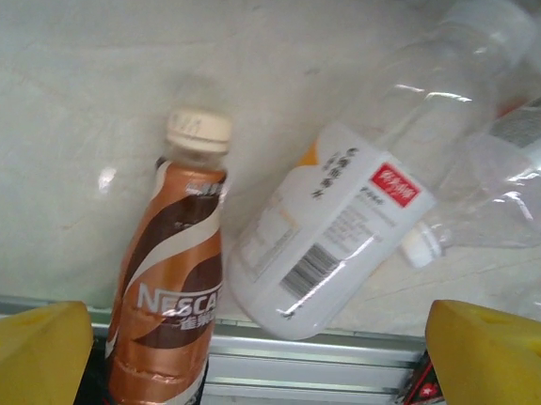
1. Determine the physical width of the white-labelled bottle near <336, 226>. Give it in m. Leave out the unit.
0.056
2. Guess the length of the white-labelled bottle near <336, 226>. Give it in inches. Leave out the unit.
8.6
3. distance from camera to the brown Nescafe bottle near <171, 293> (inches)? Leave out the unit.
7.0
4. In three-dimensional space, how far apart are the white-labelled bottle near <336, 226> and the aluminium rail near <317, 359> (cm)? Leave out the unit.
16.0
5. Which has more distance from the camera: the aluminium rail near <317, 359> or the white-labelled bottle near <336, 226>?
aluminium rail
